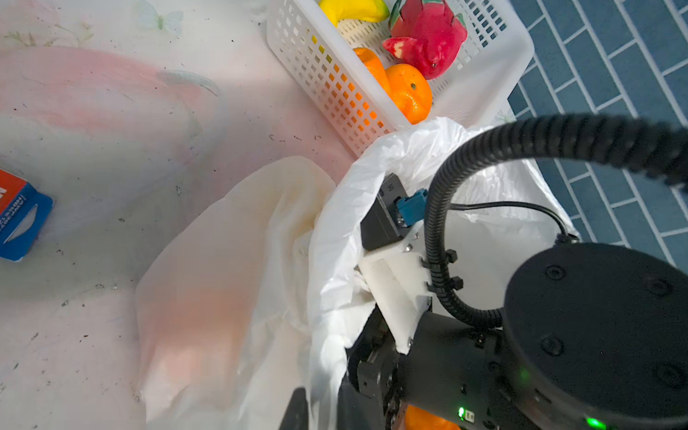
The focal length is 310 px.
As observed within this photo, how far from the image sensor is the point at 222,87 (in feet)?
1.004

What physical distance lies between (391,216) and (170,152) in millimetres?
210

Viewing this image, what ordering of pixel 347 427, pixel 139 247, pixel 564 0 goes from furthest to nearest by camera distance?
1. pixel 564 0
2. pixel 139 247
3. pixel 347 427

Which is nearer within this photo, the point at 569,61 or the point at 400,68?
the point at 400,68

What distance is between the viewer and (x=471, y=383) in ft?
0.537

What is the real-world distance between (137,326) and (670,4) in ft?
2.475

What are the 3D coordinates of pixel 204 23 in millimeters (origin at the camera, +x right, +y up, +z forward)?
(-149, 189, 317)

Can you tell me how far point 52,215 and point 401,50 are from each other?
38.4 cm

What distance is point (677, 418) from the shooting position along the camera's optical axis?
0.087 meters

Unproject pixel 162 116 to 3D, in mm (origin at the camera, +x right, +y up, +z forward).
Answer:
(-165, 83, 268)

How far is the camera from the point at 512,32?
18.07 inches

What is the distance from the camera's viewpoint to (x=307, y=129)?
0.346m

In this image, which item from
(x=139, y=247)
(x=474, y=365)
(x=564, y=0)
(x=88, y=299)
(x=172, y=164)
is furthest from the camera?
(x=564, y=0)

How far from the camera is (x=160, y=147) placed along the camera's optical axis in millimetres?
259

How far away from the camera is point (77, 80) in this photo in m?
0.240

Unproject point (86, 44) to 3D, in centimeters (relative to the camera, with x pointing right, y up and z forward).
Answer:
(-22.2, 13.8, 25.2)

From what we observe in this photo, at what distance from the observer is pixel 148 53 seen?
0.909ft

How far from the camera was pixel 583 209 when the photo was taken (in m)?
0.611

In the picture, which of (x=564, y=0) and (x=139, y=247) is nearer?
(x=139, y=247)

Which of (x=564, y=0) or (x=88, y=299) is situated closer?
(x=88, y=299)

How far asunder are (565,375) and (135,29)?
14.96 inches

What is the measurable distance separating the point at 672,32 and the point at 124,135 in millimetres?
716

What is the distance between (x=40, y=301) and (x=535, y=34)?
30.97 inches
